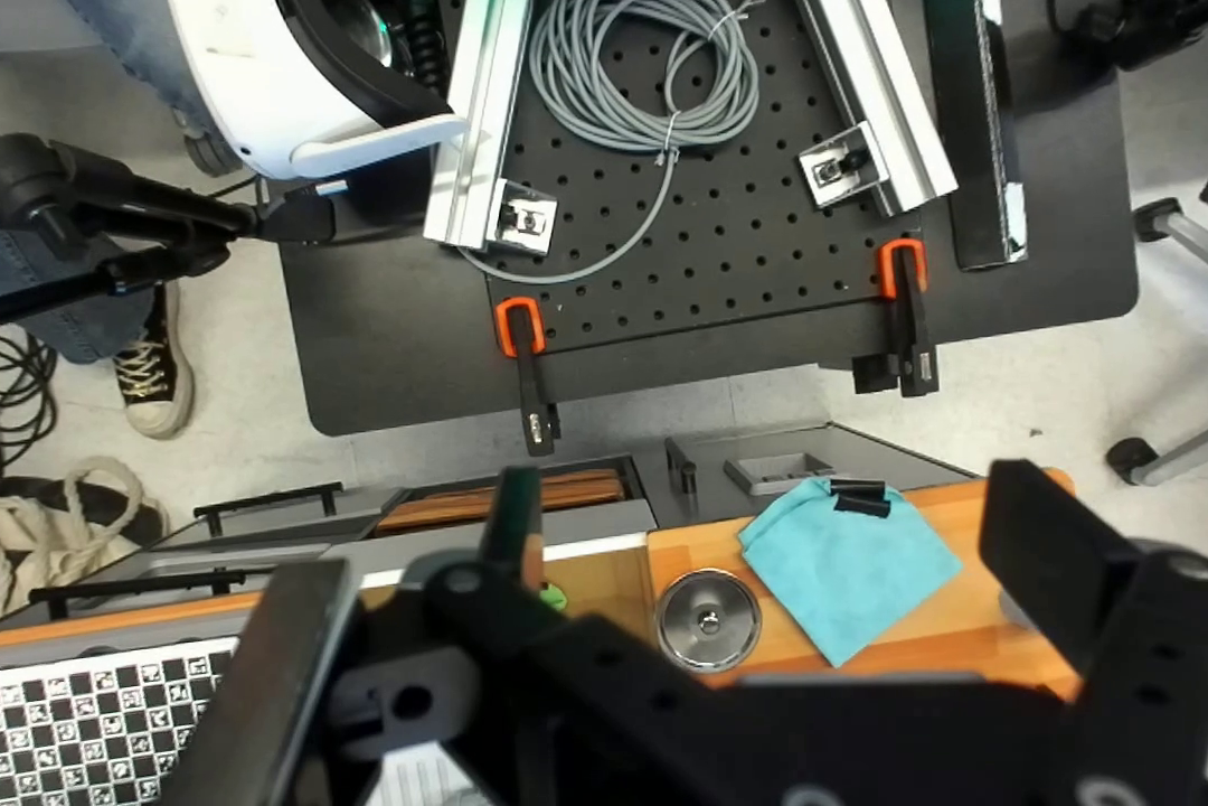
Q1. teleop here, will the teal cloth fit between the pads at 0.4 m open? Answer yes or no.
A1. yes

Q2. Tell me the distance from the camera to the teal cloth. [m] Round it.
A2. 0.74 m

